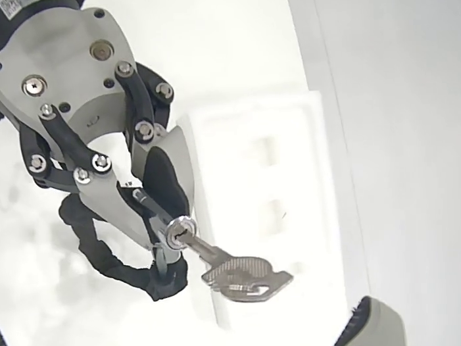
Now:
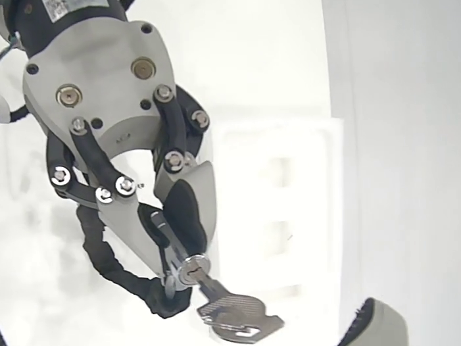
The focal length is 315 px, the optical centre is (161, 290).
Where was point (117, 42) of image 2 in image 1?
[73, 29]
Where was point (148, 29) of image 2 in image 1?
[101, 13]
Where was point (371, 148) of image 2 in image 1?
[356, 122]
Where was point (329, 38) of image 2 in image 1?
[299, 20]
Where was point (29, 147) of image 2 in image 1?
[12, 159]
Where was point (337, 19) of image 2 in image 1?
[304, 0]
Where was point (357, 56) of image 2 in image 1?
[329, 33]
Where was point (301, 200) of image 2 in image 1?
[289, 176]
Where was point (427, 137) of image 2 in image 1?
[411, 103]
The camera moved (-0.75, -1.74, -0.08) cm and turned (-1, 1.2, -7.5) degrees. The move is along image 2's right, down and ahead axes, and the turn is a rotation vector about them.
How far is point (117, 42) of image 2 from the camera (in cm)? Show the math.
Match in image 1: (73, 29)
Lens distortion: too large to triangulate
Depth: about 15.2 cm
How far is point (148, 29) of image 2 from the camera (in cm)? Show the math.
Match in image 1: (101, 13)
Lens distortion: too large to triangulate
Depth: about 15.8 cm
